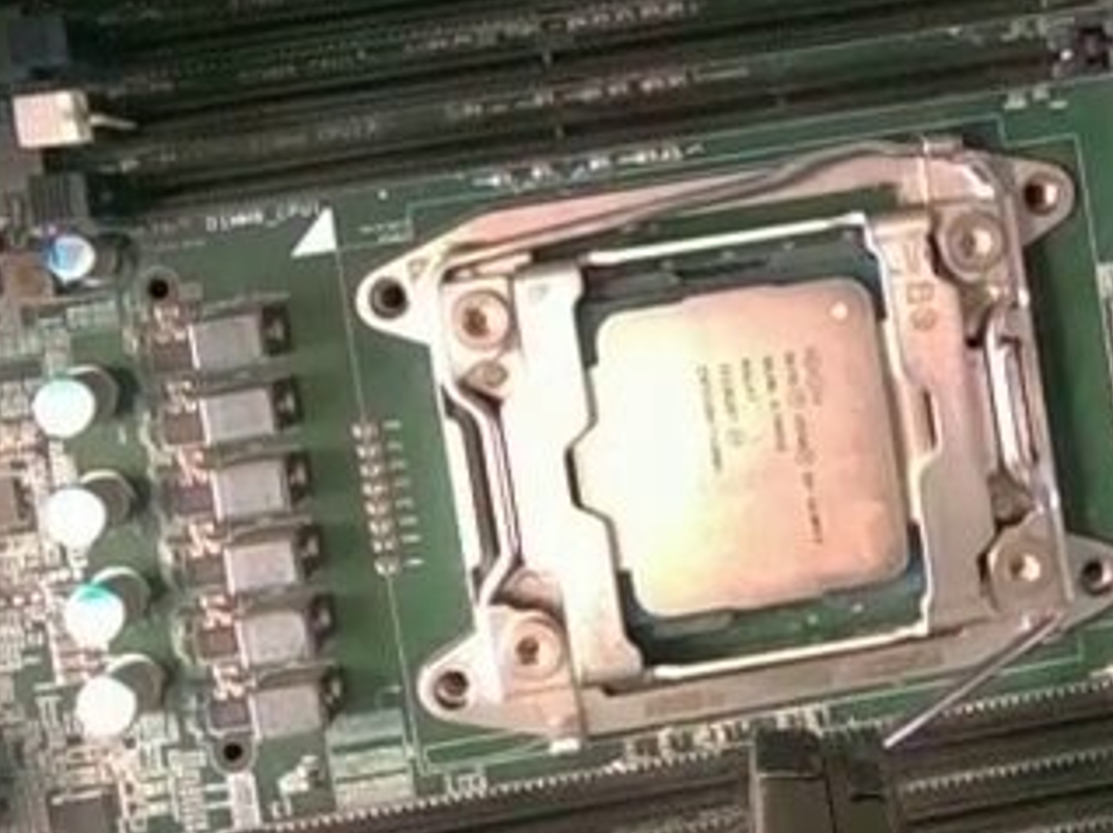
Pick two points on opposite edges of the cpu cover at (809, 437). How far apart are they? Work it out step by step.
Physical size ≈ 8.3 cm
Endpoints: (453, 490), (1045, 402)
Size in the image = √((1045 - 453)² + (490 - 402)²) = 599 px
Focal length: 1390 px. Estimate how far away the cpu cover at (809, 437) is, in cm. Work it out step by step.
Distance = focal length · physical size / size in the image = 1390 · 8.3 / 599 = 19.3 cm
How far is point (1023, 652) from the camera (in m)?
0.199
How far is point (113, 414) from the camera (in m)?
0.194
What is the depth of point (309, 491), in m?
0.195
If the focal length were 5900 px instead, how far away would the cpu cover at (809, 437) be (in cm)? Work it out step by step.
Distance = focal length · physical size / size in the image = 5900 · 8.3 / 599 = 81.8 cm
